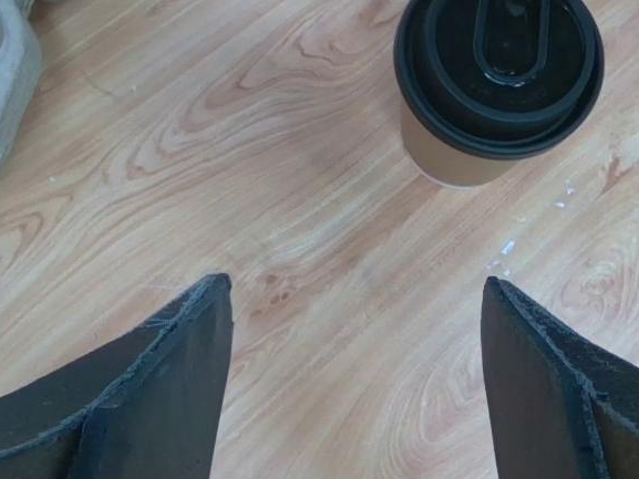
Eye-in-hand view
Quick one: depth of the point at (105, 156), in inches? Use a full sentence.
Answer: Relative to the camera, the point at (105, 156) sits at a depth of 15.3 inches.
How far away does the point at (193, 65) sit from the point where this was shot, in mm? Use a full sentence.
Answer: The point at (193, 65) has a depth from the camera of 402 millimeters.
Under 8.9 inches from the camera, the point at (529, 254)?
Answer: no
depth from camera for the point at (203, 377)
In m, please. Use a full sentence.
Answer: The point at (203, 377) is at a depth of 0.123 meters.
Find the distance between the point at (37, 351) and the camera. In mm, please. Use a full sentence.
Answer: The range from the camera to the point at (37, 351) is 366 millimeters.
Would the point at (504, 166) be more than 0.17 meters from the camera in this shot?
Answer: yes
